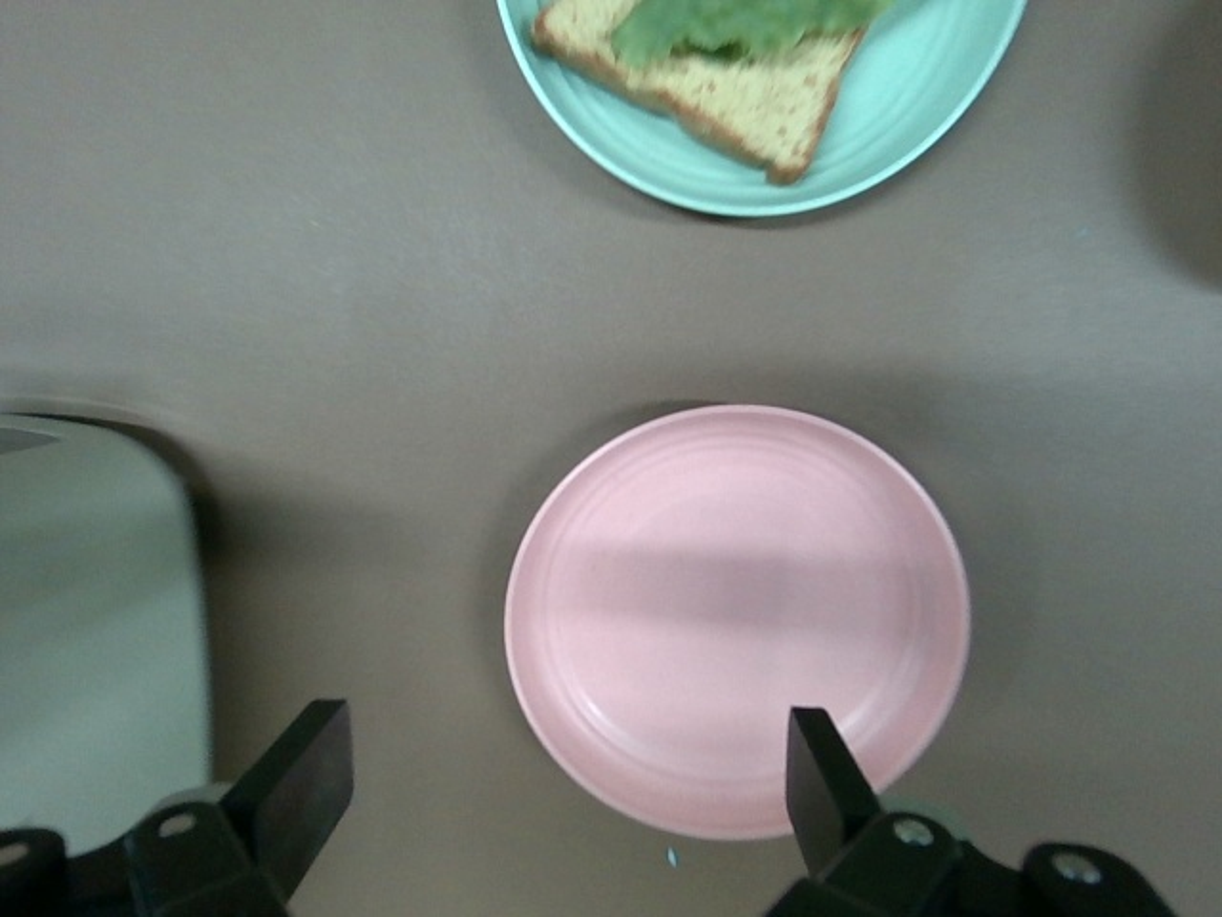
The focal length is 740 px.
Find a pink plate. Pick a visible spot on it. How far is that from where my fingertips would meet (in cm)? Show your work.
Where the fingertips would meet: pixel (570, 746), depth ≈ 16.4 cm
Pink plate: pixel (739, 564), depth ≈ 33.5 cm
Forward = object depth - fingertip depth = 33.5 - 16.4 = 17.1 cm
Right of the fingertips ≈ 6.6 cm
Down from the fingertips ≈ -1.8 cm
Distance = √(forward² + right² + down²) = √(17.1² + 6.6² + (-1.8)²) = 18.4 cm
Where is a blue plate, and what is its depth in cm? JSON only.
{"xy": [927, 58], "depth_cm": 28.6}
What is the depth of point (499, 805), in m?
0.37
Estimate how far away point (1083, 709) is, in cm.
34.4
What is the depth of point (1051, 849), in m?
0.10
